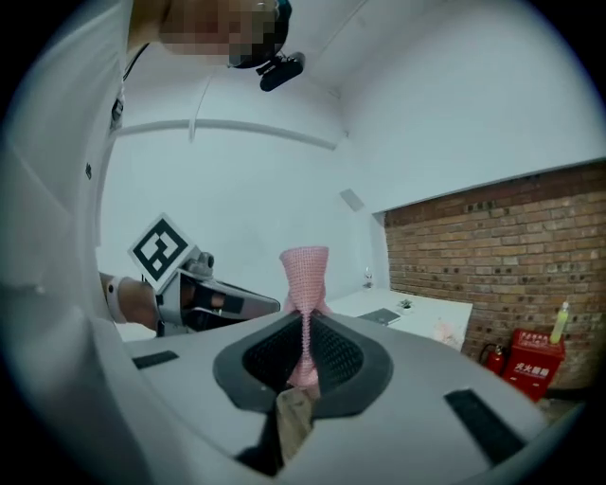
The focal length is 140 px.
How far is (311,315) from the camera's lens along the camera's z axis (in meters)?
0.100

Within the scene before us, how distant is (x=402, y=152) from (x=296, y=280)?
1249 millimetres

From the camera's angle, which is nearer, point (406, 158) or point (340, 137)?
point (406, 158)

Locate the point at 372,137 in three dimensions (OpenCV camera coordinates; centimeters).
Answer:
(60.3, -91.7, 104.8)

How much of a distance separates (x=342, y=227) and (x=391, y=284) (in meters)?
0.728

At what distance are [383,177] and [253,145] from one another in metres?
1.081

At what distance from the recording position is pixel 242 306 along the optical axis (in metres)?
0.153

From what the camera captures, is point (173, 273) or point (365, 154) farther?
point (365, 154)

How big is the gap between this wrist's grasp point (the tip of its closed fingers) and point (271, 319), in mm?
24

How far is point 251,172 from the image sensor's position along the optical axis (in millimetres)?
955

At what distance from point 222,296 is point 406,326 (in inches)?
30.26

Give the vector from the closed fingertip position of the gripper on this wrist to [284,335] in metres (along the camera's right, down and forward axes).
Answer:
(-0.005, 0.005, -0.029)

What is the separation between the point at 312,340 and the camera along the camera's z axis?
0.095m

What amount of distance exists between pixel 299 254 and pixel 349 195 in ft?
4.054

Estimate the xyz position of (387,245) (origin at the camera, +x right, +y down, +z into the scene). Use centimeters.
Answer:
(78.5, 4.9, 124.8)

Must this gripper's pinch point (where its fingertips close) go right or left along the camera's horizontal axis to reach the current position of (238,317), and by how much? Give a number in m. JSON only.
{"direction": "left", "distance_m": 0.073}

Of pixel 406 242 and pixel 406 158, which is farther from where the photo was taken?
pixel 406 242

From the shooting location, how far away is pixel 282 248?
100.1cm

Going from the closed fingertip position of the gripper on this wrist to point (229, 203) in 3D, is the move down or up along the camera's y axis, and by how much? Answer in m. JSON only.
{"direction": "up", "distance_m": 0.303}

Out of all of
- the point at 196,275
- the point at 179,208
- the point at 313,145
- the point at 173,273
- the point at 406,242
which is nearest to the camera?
the point at 173,273

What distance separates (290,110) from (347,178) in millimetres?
857

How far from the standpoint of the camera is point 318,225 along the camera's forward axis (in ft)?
3.751

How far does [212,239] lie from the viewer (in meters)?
0.813

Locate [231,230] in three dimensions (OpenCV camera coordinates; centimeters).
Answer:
(-47.4, -6.5, 86.7)

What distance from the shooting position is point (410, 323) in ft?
1.791

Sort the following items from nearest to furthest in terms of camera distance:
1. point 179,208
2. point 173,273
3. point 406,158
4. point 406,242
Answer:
point 173,273 < point 179,208 < point 406,158 < point 406,242

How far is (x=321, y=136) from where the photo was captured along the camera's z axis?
3.882 feet
